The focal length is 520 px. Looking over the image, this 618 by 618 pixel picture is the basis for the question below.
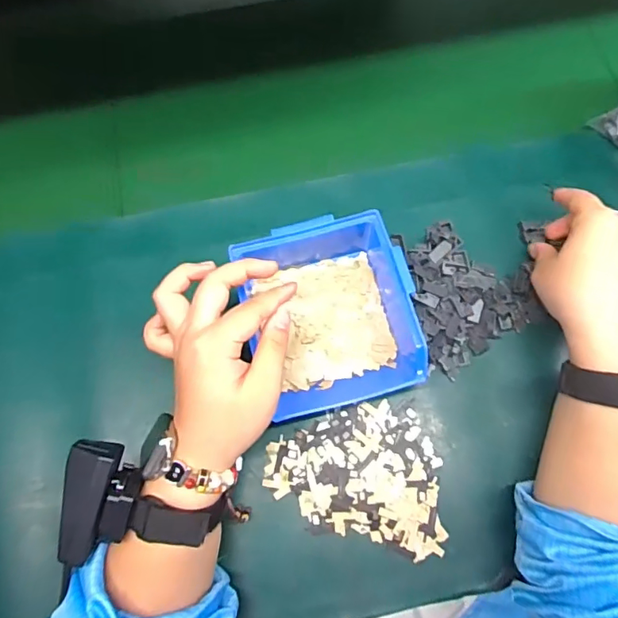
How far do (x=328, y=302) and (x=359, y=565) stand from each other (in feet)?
0.66

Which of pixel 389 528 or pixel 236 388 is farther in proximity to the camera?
pixel 389 528

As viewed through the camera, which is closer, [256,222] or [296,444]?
[296,444]

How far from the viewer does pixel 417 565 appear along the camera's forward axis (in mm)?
381

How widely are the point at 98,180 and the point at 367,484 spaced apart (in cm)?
36.9

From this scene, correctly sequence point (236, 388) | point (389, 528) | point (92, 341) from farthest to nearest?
point (92, 341) → point (389, 528) → point (236, 388)

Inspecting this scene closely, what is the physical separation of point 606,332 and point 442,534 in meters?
0.19

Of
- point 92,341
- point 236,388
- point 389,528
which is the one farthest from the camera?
point 92,341

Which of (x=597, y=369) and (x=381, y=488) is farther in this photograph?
(x=381, y=488)

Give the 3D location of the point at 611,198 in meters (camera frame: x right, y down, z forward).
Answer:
(0.276, -0.101, 0.472)

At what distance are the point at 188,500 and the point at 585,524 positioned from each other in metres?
0.24

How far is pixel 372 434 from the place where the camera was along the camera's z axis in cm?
40.5

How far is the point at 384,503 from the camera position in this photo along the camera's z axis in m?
0.39

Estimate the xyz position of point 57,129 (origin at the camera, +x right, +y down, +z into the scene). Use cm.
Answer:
(-25.1, -18.0, 51.6)

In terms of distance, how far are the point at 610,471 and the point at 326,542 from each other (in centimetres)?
20.1

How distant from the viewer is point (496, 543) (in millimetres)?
382

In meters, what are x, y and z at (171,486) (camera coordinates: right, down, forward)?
(-0.084, 0.109, 0.317)

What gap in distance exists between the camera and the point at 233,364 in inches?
12.33

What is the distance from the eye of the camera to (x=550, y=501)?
35.7 cm

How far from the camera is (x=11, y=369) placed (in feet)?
1.43

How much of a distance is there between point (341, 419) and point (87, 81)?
0.55 metres

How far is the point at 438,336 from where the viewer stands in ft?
1.38

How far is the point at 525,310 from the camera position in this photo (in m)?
0.43
